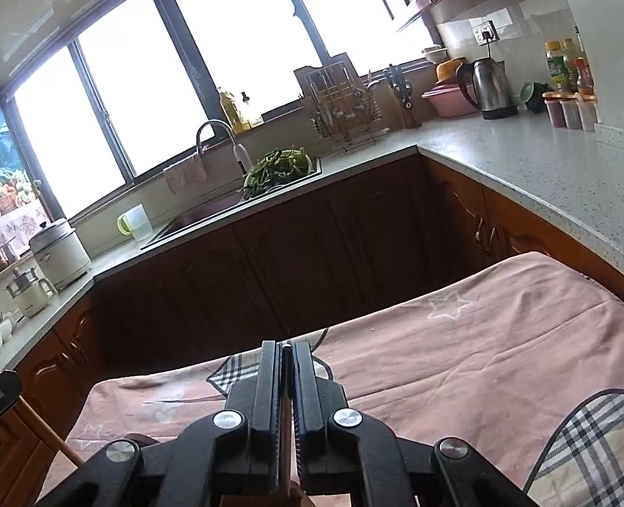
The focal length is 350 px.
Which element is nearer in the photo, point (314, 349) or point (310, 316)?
point (314, 349)

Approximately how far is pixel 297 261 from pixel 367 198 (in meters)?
0.34

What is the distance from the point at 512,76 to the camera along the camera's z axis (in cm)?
106.4

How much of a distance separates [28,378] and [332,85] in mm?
1640

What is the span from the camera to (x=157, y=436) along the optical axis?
377 millimetres

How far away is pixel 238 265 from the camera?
1.28m

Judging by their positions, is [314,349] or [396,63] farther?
[396,63]

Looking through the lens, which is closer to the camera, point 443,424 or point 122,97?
point 443,424

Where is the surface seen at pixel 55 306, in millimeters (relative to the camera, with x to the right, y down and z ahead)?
(-1030, 211, 1112)

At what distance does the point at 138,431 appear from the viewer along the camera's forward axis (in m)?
0.39

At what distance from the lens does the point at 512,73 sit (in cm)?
106.1

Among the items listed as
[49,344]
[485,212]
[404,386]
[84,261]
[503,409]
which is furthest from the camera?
[84,261]

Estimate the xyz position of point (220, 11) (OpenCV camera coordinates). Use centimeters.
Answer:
(-46.8, -134.6, 152.8)

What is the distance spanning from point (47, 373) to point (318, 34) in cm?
198.9

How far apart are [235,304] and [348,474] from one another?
1329 millimetres

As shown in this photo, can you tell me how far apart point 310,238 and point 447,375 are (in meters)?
0.94

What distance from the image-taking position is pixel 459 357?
338mm

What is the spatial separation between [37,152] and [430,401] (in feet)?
8.59

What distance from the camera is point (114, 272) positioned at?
128.6 cm

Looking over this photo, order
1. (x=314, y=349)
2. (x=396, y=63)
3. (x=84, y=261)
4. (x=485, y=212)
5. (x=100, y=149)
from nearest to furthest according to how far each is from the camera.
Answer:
1. (x=314, y=349)
2. (x=485, y=212)
3. (x=84, y=261)
4. (x=396, y=63)
5. (x=100, y=149)

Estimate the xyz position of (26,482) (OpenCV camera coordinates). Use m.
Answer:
(-0.865, 0.716, 0.611)

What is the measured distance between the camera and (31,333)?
91.7 centimetres

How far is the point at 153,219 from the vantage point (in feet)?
5.75
